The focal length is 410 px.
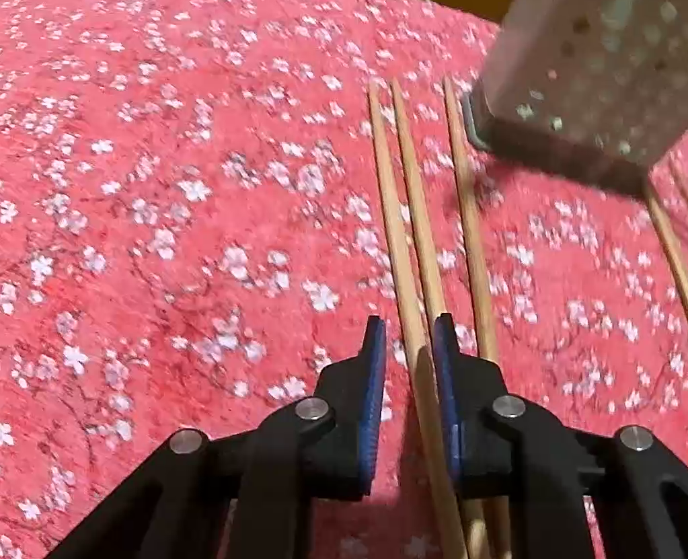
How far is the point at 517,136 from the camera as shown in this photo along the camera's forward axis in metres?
0.20

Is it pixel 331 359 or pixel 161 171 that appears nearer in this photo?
pixel 331 359

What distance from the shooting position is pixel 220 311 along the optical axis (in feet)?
0.46

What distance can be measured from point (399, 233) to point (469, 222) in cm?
3.4

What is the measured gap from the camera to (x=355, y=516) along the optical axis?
114mm

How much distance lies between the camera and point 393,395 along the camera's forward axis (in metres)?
0.14

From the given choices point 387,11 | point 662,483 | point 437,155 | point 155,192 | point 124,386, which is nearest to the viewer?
point 662,483

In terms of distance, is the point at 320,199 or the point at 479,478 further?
the point at 320,199

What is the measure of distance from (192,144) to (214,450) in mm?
141

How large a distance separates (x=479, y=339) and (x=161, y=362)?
11.3cm

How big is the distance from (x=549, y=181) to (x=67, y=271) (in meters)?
0.24

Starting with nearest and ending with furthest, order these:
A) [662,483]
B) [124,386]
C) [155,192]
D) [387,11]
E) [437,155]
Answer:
[662,483] < [124,386] < [155,192] < [437,155] < [387,11]

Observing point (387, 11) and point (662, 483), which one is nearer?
point (662, 483)

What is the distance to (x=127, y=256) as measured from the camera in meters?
0.14

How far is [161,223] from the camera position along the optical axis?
0.496 ft

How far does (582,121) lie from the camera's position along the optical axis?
184 mm

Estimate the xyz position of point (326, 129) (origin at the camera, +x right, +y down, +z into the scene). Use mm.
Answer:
(-10, -73, 194)

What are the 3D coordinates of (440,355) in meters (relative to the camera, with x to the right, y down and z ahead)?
(0.023, 0.019, 0.101)

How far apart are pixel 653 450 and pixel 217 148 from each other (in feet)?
0.61

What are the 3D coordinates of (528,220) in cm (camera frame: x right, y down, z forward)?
(9.0, -2.8, 18.9)

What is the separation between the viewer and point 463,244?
0.17 metres

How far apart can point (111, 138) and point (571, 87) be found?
0.23m

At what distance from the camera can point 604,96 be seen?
16.7 centimetres
